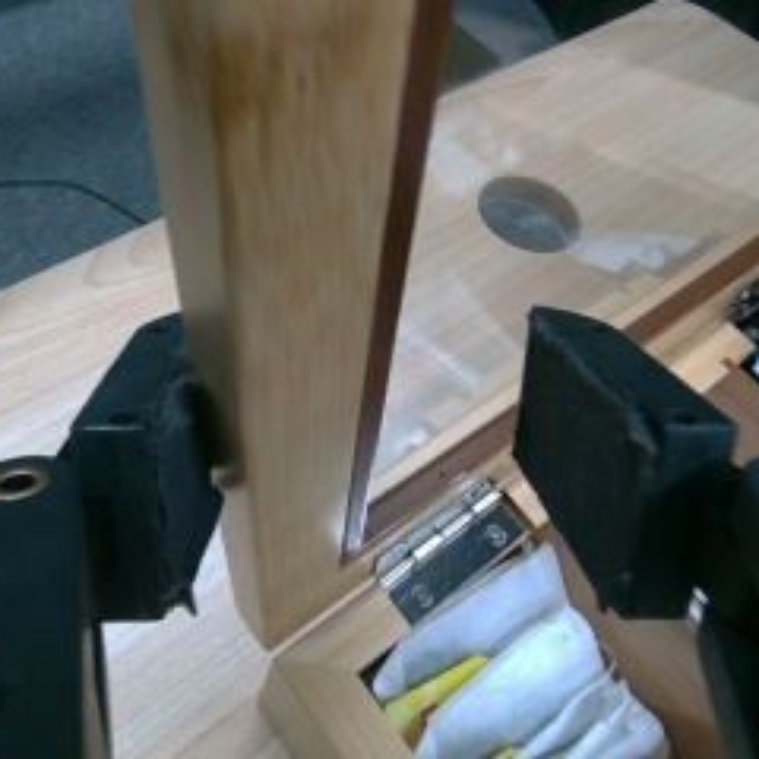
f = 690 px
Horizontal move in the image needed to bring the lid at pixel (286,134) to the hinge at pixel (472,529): right.
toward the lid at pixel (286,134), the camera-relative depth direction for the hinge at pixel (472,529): closer
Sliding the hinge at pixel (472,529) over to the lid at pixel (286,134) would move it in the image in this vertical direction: up.
